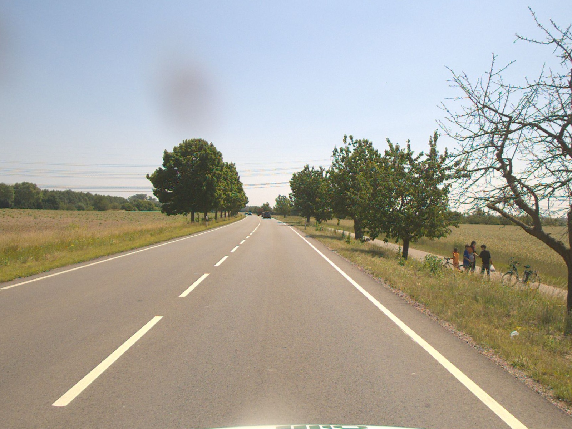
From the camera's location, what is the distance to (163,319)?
26.9 feet

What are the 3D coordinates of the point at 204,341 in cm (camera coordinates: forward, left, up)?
(687, 97, -144)

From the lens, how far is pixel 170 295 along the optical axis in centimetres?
1058

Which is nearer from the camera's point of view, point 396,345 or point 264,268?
point 396,345

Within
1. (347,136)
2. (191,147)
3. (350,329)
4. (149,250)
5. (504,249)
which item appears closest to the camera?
(350,329)

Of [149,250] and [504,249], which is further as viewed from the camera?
[504,249]

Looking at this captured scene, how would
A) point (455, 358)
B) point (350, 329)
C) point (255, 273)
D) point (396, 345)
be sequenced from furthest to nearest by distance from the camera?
1. point (255, 273)
2. point (350, 329)
3. point (396, 345)
4. point (455, 358)

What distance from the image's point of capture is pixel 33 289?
1101cm

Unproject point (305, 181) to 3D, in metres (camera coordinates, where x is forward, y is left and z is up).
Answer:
(73.57, -2.44, 4.03)

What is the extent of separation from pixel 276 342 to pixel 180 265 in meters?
9.95

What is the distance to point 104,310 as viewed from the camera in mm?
8826

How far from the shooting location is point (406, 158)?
26926 millimetres

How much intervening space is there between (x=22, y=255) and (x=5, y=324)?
11341 millimetres

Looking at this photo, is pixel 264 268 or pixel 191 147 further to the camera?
pixel 191 147

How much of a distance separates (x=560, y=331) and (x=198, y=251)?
1625 centimetres

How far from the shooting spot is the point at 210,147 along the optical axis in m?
68.0

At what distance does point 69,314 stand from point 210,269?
7.08 meters

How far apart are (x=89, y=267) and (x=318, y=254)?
887 cm

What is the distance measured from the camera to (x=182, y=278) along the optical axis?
13287 millimetres

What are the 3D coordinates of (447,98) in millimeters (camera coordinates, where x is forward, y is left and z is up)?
(13366, -3746, 2568)

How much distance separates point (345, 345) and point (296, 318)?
167 cm

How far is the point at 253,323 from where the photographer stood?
7990mm

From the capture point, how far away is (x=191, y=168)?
6802cm
